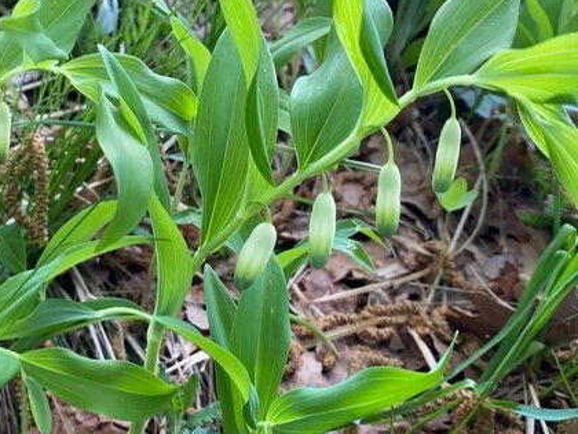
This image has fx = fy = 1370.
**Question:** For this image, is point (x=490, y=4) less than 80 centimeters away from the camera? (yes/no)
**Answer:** yes

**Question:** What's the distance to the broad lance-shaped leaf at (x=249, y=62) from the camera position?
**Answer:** approx. 35.1 centimeters

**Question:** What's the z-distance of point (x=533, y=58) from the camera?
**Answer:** approx. 35.1 centimeters

